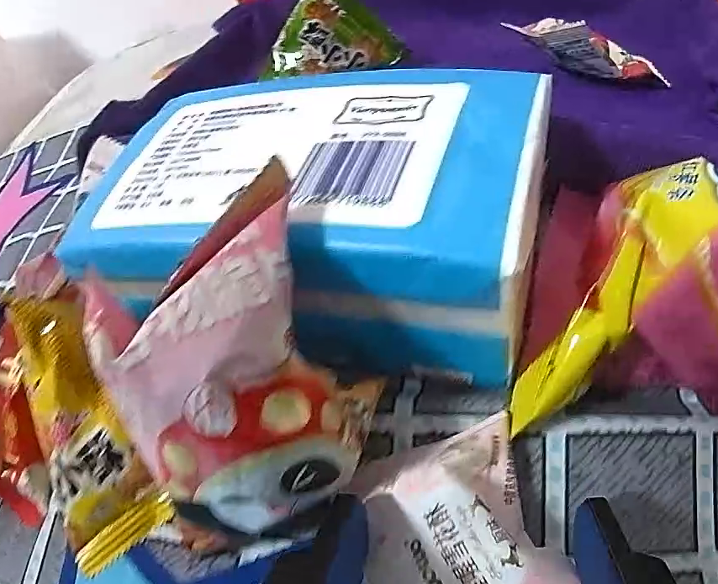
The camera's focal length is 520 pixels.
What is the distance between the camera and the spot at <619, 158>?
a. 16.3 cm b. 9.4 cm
a.

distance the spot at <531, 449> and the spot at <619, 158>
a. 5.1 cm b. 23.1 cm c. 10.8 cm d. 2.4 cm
c.

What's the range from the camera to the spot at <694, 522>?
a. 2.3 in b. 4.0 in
b.

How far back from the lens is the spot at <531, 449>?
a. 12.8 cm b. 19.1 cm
a.

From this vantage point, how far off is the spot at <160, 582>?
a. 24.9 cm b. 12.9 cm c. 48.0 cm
b.

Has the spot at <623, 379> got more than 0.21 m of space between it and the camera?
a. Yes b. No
b.

